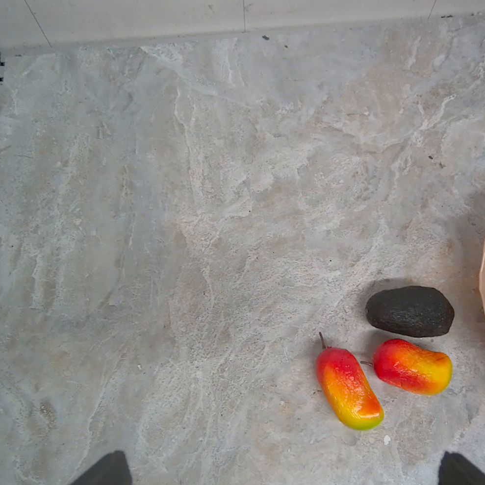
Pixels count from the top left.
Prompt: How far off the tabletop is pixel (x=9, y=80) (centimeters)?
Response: 0.0

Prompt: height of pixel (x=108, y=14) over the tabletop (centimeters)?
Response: 2.8

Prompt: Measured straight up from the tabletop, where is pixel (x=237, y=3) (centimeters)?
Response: 3.2

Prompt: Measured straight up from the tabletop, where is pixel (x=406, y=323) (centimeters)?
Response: 2.7

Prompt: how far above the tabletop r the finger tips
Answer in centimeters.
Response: 26.2

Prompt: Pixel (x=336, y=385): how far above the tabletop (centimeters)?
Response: 3.4

